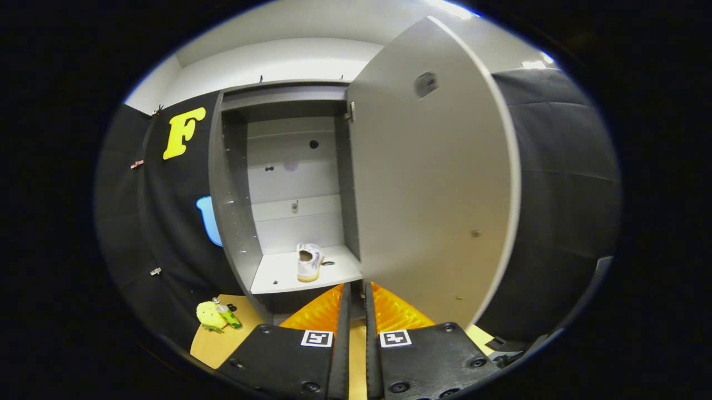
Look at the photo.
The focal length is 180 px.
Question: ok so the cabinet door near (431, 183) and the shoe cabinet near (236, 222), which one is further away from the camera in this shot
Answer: the shoe cabinet

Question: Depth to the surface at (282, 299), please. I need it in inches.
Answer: 23.8 inches

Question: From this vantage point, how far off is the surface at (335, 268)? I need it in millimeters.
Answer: 542 millimeters

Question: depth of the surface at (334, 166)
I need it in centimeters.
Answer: 69.5 centimeters

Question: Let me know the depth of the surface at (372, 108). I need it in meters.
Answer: 0.312 meters

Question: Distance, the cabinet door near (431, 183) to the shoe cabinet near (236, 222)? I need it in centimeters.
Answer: 50.7 centimeters

